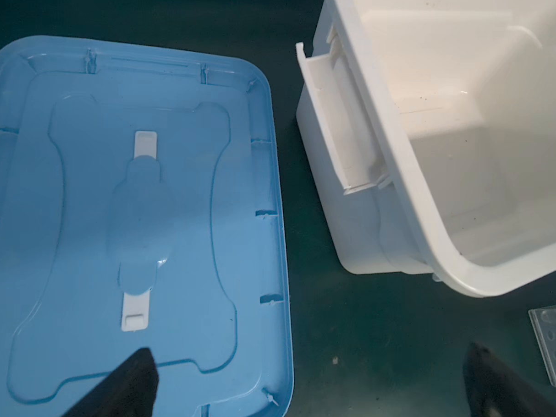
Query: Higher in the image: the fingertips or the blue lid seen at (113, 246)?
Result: the blue lid seen at (113, 246)
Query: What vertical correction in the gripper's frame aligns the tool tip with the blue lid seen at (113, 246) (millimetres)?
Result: 67 millimetres down
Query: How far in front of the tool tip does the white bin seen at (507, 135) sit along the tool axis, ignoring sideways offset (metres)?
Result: 0.325 metres
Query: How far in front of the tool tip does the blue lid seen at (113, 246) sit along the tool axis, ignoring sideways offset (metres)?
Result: 0.140 metres
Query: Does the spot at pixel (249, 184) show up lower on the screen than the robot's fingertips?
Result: no
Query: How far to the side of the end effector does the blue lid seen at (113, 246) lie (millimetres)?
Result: 152 millimetres to the left
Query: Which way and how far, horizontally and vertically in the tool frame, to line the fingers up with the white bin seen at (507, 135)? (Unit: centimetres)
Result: 27.1 centimetres to the right, 4.6 centimetres down
